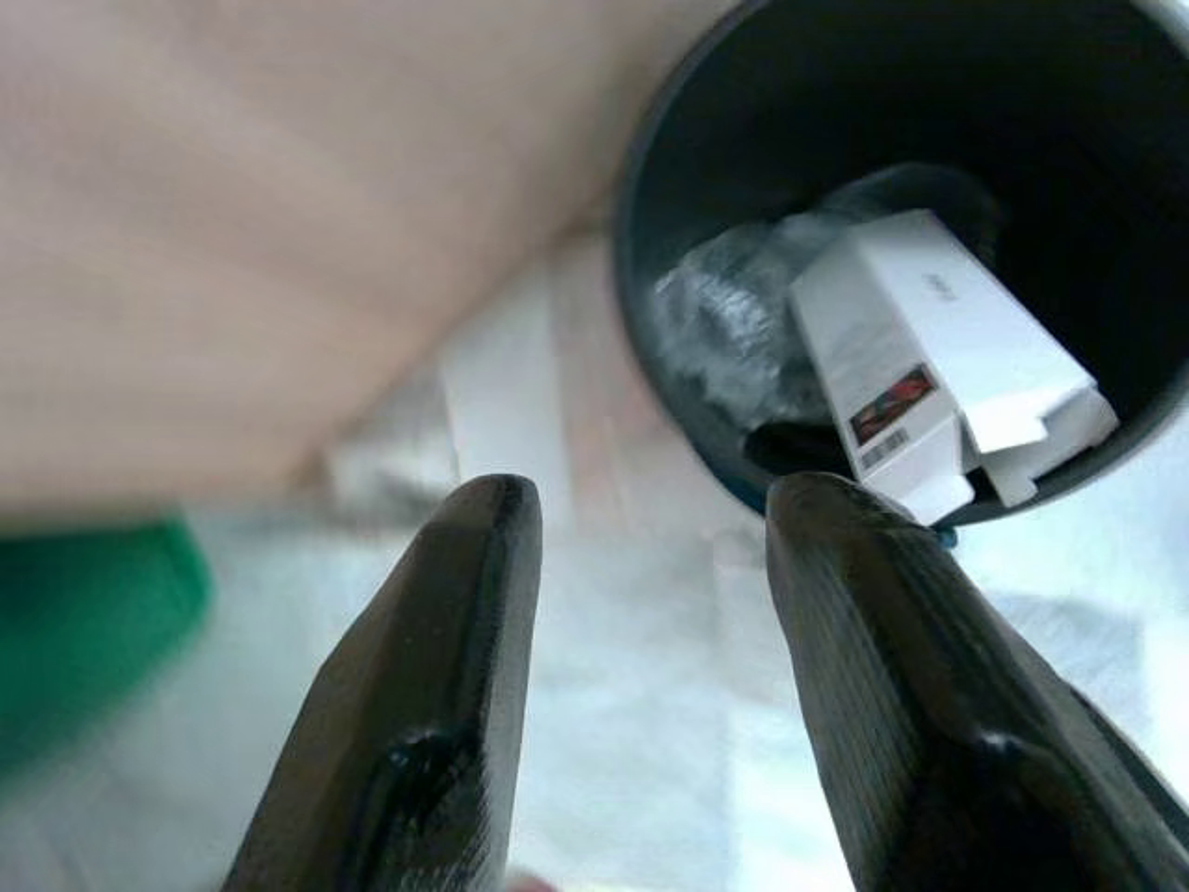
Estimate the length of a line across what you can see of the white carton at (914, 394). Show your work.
Real size ≈ 12.3 cm
Edge pixels: (847, 460), (1014, 297)
Size in the image = sqrt((1014 - 847)^2 + (460 - 297)^2) = 233 px
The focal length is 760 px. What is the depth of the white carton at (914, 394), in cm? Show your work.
Distance = focal length * real size / size in the image = 760 * 12.3 / 233 = 40.1 cm
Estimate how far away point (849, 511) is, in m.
0.08
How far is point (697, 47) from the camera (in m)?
0.36
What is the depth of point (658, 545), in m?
0.65
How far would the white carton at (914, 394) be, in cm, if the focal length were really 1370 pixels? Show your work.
Distance = focal length * real size / size in the image = 1370 * 12.3 / 233 = 72.3 cm
